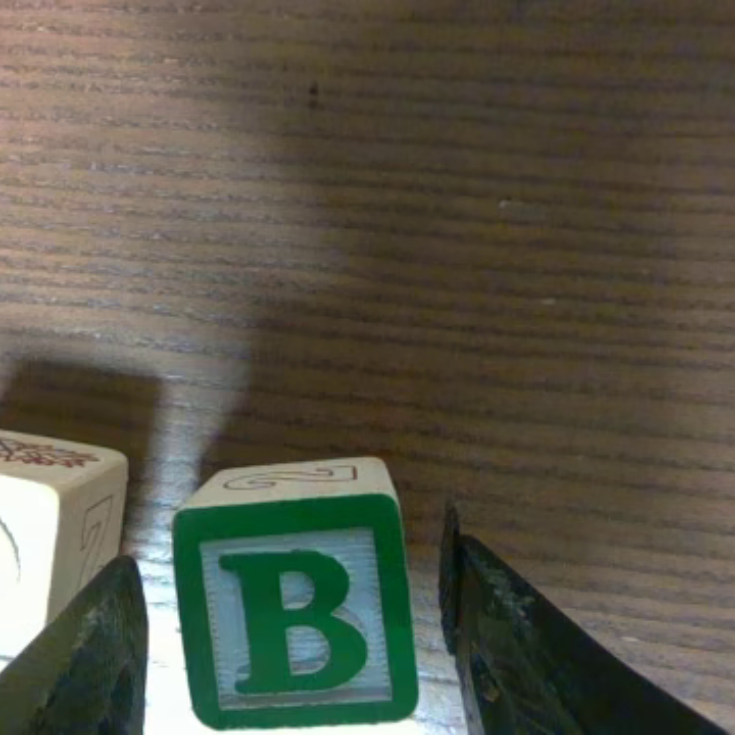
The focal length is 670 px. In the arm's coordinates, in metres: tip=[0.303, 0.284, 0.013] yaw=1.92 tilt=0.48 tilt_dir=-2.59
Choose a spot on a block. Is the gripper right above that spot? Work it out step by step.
Block: at (290, 552)
Where the gripper would land: (276, 607)
Gap right in the picture ≈ 0.003 m
Gap up in the picture ≈ 0.011 m
Picture right, in the arm's axes = (cos(yaw), sin(yaw)) = (cos(1.92), sin(1.92)) = (-0.342, 0.940)
Picture up, in the arm's axes = (-sin(yaw), cos(yaw)) = (-0.940, -0.342)
Move = gap right × picture right + gap up × picture up = 0.003 × (-0.342, 0.940) + 0.011 × (-0.940, -0.342) = (-0.011, -0.001) m
Goal = tip + move = (0.303, 0.284) + (-0.011, -0.001) = (0.292, 0.283) m
Length of the move = √((-0.011)² + (-0.001)²) = 0.011 m
Lined up (within 0.02 m)? 0.011 < 0.02, so yes
